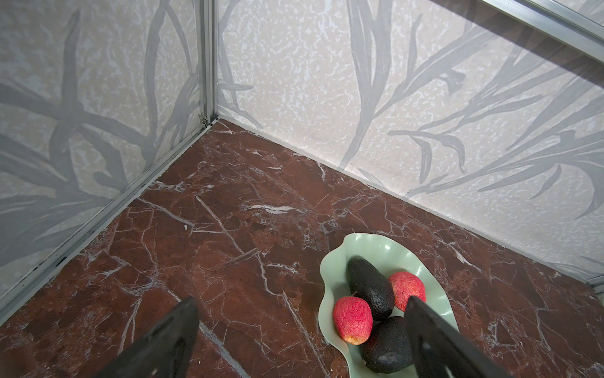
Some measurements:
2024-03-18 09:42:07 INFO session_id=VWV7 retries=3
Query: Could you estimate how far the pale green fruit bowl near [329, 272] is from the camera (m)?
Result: 0.335 metres.
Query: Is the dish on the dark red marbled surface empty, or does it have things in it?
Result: It has things in it
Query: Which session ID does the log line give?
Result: VWV7
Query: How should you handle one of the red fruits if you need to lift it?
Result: Grip it gently around its sides
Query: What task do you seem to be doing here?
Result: I seem to be picking up fruit from a bowl or placing fruit into it.
